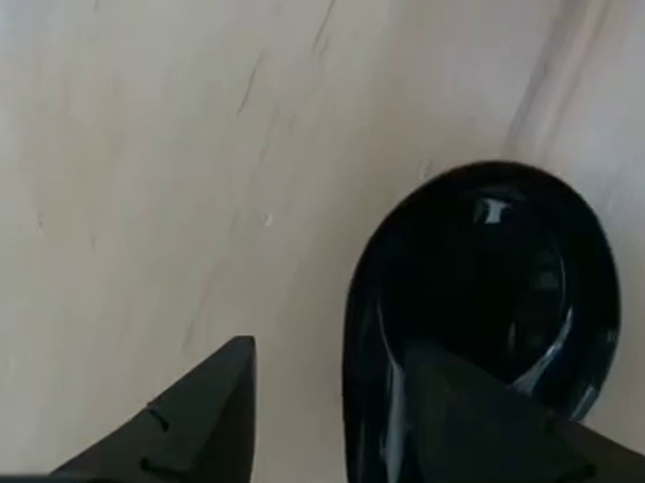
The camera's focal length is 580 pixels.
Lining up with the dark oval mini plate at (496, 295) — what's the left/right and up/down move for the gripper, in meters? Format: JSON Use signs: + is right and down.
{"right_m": 0.033, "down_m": -0.011}
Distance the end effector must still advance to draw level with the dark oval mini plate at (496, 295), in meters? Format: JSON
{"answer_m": 0.007}
